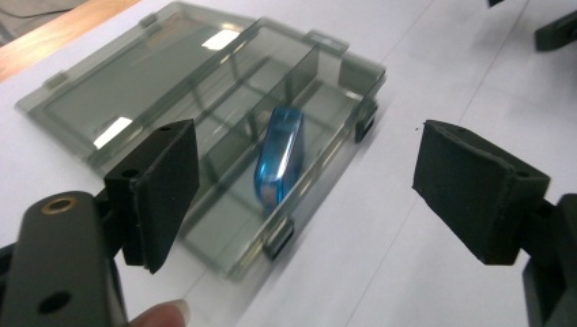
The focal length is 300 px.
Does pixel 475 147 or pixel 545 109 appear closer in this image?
pixel 475 147

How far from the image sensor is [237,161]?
24.1 cm

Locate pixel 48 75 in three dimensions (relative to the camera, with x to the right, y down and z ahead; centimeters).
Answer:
(-25.1, -9.2, 30.6)

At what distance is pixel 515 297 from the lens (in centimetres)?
18.6

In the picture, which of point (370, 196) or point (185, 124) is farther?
point (370, 196)

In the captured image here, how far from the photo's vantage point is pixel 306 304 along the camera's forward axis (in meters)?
0.186

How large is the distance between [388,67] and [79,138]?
299 millimetres

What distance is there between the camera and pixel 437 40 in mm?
322

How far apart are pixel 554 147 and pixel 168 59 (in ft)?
1.219

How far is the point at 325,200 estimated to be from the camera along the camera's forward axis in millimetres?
224

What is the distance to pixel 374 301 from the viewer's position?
18.7 cm

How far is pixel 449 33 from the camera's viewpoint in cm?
32.7

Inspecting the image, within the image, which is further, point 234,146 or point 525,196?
point 234,146

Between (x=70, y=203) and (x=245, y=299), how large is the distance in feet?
0.476

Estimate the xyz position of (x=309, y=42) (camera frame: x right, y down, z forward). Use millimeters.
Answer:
(19, -110, 269)

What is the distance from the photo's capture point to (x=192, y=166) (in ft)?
0.334

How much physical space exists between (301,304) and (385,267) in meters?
0.061

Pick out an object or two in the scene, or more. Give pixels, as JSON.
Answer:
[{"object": "box", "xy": [225, 130]}]
